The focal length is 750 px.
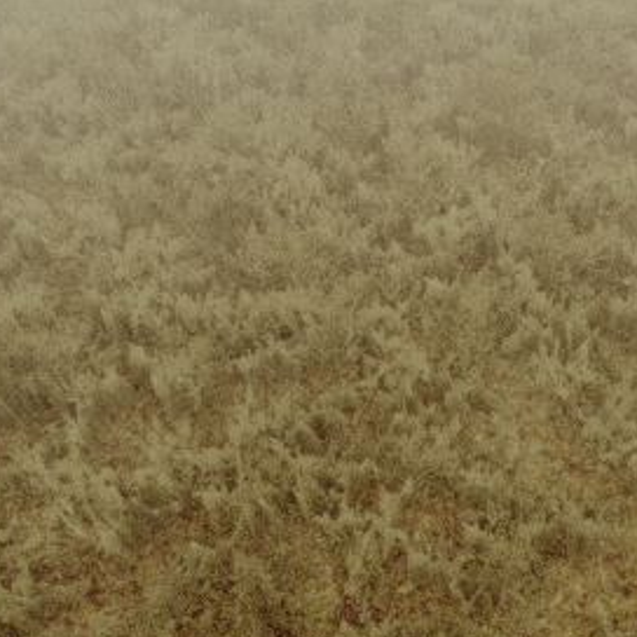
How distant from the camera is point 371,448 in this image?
4679 mm

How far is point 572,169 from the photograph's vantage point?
580 centimetres

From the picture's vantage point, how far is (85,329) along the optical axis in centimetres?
482

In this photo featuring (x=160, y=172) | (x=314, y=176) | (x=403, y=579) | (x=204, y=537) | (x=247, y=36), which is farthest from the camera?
(x=247, y=36)

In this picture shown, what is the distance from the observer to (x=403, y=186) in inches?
235

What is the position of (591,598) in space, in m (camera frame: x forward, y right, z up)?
(3.82, 1.47, -1.50)

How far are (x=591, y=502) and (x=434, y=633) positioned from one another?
43.4 inches

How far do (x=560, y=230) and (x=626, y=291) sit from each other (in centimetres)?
77

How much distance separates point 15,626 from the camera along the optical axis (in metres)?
4.18

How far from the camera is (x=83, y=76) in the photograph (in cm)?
761

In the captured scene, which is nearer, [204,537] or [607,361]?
[204,537]

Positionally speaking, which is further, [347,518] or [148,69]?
[148,69]

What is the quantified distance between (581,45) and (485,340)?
12.1 feet

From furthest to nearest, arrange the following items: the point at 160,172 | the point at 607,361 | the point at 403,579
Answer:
the point at 160,172, the point at 607,361, the point at 403,579

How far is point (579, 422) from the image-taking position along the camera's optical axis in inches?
175

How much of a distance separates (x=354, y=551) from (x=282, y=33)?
585 cm

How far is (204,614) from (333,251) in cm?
254

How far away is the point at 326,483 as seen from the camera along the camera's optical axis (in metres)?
4.39

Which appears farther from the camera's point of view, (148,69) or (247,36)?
(247,36)

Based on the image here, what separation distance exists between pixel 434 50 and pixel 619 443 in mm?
4983

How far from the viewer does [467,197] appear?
20.1 feet

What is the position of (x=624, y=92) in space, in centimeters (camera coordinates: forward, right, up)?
(687, 295, 216)

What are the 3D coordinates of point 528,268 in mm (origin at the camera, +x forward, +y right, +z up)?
(4958, 1446, 342)
